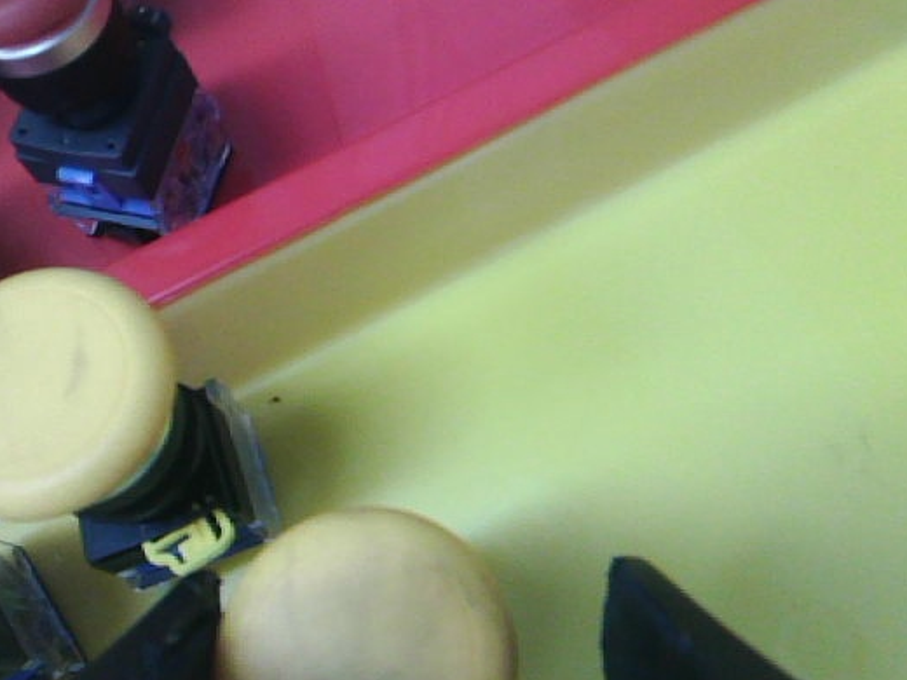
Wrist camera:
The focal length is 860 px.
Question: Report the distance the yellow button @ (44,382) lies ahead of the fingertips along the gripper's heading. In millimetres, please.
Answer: 18 millimetres forward.

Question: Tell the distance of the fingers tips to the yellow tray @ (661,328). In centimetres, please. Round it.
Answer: That's about 11 centimetres.

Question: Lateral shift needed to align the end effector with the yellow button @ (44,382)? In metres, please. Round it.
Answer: About 0.06 metres left.

